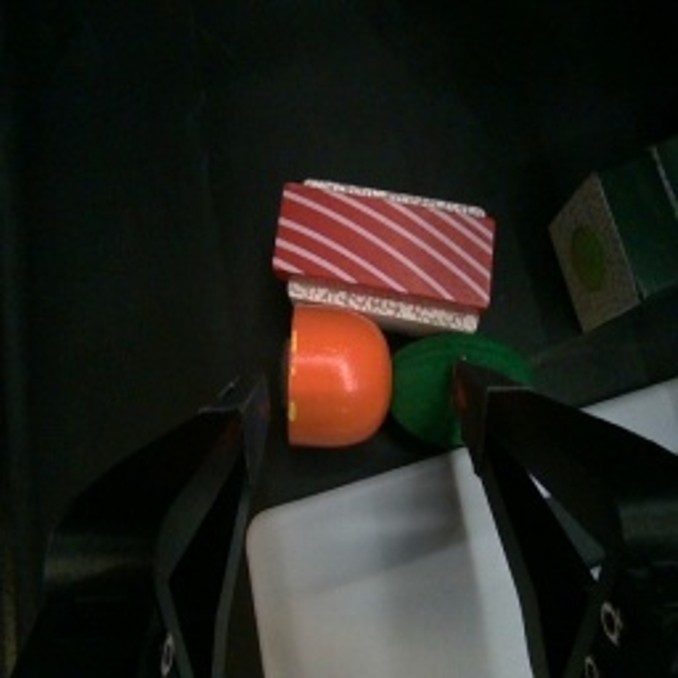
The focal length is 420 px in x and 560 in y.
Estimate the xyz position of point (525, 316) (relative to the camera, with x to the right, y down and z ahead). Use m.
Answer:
(0.075, -0.007, 0.166)

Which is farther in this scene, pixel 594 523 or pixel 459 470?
pixel 459 470

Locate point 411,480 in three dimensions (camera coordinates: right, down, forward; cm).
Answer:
(2.8, 3.9, 15.6)

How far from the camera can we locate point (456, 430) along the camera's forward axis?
0.486ft

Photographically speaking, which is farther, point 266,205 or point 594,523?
point 266,205

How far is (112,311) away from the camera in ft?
0.583

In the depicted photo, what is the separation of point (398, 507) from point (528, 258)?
9.2 cm

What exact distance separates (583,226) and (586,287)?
0.058 ft

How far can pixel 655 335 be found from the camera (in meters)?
0.161

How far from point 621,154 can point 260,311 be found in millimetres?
160

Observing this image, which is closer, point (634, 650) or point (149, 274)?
point (634, 650)

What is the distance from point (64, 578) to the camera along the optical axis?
7.1cm

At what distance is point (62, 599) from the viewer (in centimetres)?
7.1

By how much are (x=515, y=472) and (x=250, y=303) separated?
0.111 metres

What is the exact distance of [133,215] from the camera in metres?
0.185

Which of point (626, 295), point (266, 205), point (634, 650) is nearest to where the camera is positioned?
point (634, 650)

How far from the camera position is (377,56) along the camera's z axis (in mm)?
192

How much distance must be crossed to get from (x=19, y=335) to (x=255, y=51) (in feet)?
0.468

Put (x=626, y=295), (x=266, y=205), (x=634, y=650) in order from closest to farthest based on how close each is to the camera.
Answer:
(x=634, y=650), (x=626, y=295), (x=266, y=205)

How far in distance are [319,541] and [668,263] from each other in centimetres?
13.8

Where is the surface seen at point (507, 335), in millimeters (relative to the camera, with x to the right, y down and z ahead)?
(67, -2, 165)

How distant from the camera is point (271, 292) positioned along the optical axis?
175 millimetres

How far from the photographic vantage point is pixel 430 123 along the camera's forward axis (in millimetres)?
184
